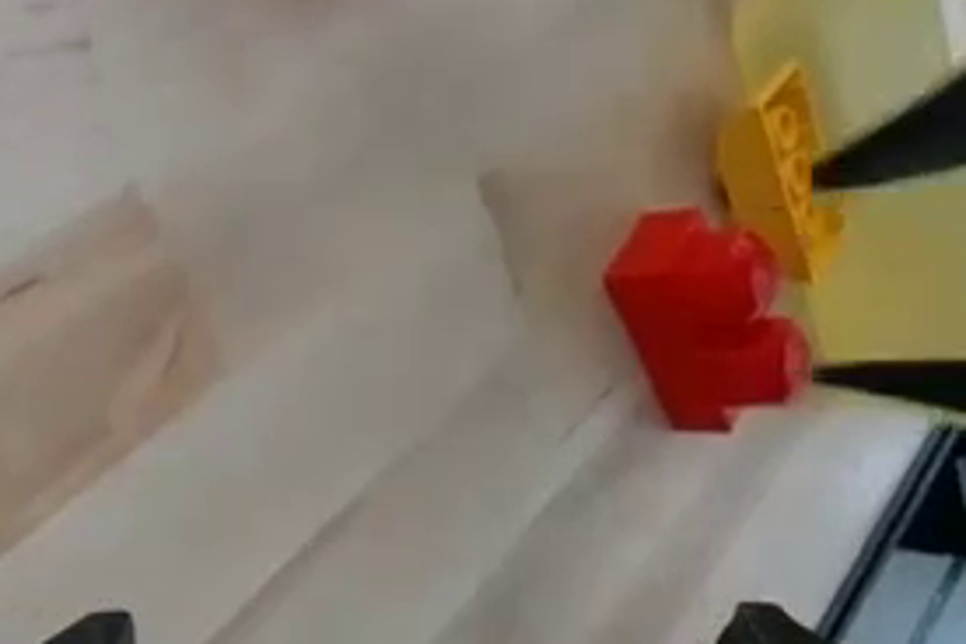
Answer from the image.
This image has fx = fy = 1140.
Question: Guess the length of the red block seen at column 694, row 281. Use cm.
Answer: 6.1

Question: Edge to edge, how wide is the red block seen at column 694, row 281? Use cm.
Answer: 4.3

